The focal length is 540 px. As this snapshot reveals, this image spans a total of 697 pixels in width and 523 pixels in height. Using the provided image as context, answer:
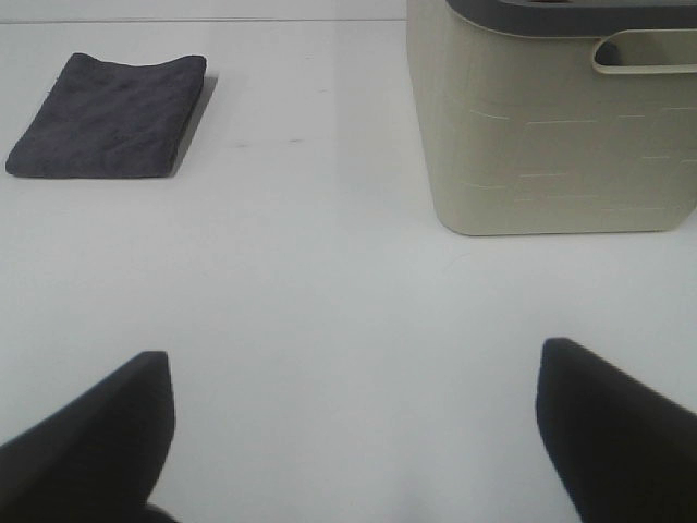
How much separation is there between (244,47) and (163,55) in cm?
9.4

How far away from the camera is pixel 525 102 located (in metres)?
0.35

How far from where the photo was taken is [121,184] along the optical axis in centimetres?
50.5

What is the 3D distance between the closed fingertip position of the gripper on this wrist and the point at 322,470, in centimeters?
25.1

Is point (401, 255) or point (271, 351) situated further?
point (401, 255)

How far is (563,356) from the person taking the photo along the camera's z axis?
0.11 meters

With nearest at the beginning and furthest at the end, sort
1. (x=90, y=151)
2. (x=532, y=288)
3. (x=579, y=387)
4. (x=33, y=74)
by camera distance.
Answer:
(x=579, y=387)
(x=532, y=288)
(x=90, y=151)
(x=33, y=74)

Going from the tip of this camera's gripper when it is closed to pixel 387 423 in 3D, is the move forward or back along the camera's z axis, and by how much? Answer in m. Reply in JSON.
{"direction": "forward", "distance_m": 0.242}

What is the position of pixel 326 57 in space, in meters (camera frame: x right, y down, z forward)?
(-0.026, -0.217, 0.640)

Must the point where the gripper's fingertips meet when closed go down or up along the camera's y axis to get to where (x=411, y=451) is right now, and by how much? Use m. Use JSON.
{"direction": "down", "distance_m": 0.103}

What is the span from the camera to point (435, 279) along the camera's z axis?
17.22 inches

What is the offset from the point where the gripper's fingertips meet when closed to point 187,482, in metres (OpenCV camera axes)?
(-0.100, 0.117, 0.220)

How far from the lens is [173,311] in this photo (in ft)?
1.37

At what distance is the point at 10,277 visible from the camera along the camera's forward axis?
0.44 meters

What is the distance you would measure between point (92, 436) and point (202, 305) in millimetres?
345

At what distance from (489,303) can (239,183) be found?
24.9cm

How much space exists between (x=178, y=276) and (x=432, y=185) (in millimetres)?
228

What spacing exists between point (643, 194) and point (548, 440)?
367 millimetres

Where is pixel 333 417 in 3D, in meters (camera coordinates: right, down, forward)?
(-0.010, 0.117, 0.366)

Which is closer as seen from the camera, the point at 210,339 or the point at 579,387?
the point at 579,387

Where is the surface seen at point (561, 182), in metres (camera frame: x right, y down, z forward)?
(0.159, -0.045, 0.410)

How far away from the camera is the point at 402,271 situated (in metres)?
0.44

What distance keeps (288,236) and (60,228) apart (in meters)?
0.20

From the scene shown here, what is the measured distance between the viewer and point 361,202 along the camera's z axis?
492 mm

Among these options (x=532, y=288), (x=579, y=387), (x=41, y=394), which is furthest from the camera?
(x=532, y=288)

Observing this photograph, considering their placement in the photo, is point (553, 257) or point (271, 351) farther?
point (553, 257)

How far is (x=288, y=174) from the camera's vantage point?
515mm
